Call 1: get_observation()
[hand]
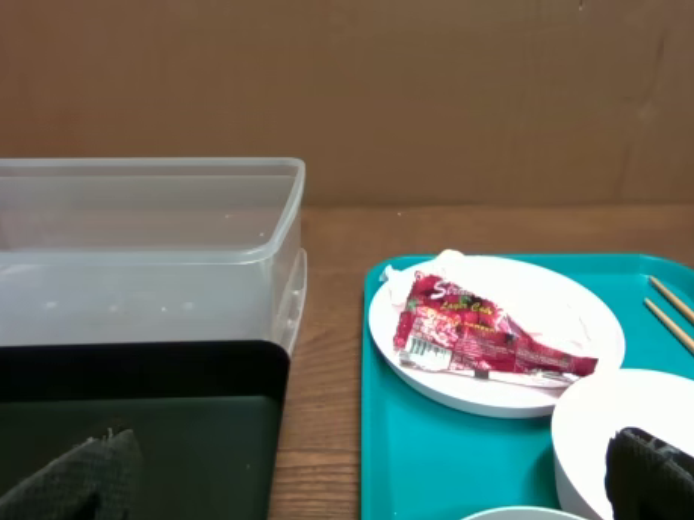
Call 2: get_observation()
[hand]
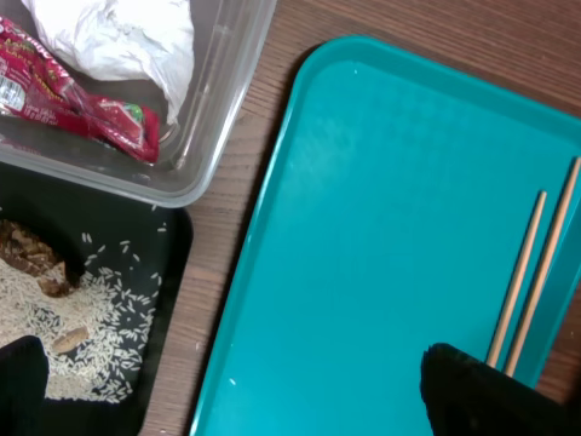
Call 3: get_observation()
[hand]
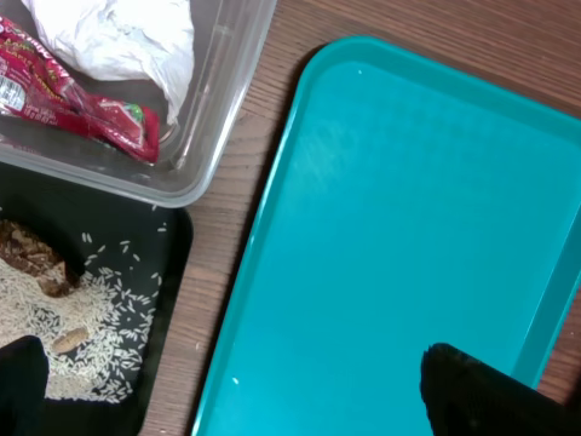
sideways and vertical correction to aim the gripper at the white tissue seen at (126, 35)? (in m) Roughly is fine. 0.07 m to the left, 0.07 m up
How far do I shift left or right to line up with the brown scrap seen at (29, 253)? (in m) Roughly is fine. 0.14 m to the left
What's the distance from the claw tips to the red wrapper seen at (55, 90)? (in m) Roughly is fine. Approximately 0.20 m
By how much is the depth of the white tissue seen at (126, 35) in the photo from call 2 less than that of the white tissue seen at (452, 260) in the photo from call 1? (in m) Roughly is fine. 0.19 m
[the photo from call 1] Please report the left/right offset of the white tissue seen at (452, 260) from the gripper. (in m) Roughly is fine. 0.07 m to the right
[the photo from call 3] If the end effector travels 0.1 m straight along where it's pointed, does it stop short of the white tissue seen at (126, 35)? Yes
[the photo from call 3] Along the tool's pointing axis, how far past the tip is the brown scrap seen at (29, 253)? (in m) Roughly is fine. Approximately 0.15 m
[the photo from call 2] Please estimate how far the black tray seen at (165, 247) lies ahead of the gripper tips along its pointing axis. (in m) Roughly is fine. Approximately 0.18 m
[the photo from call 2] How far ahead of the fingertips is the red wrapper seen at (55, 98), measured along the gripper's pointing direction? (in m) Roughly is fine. Approximately 0.17 m
